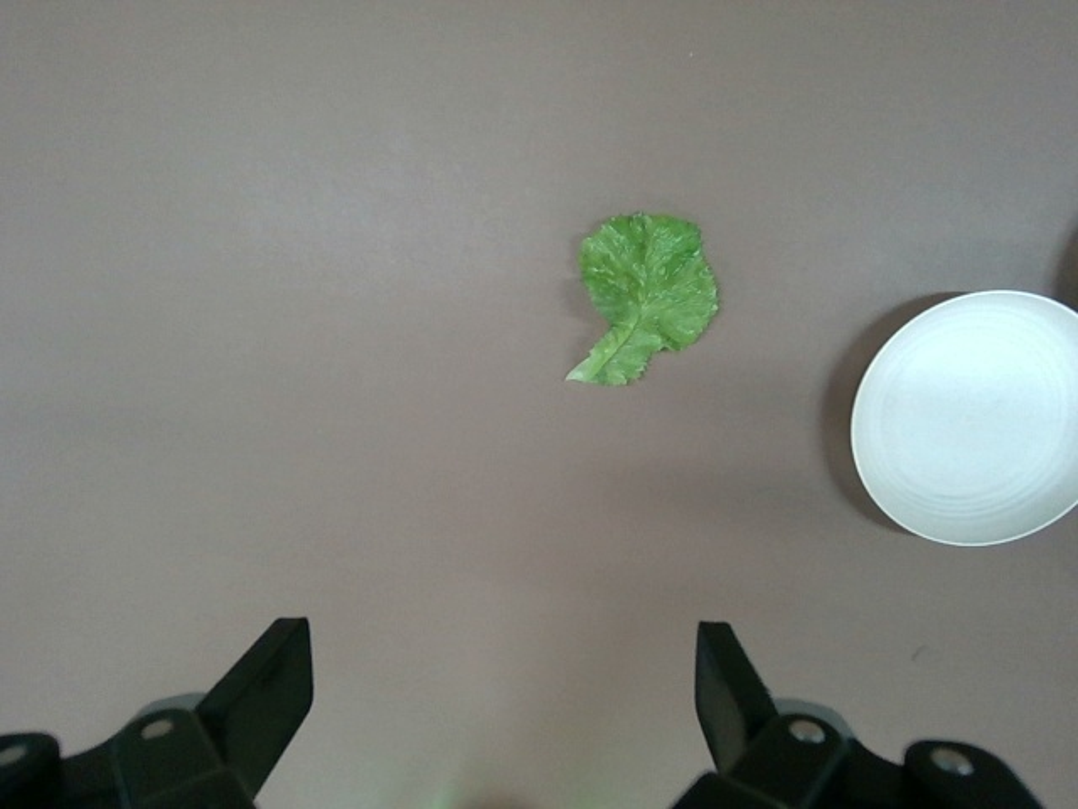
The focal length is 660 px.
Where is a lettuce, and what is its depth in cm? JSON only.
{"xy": [645, 273], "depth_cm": 57.4}
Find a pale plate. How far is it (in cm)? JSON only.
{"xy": [964, 430], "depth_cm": 58.1}
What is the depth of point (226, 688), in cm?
12.0
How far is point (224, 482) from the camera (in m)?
0.642
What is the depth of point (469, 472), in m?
0.626
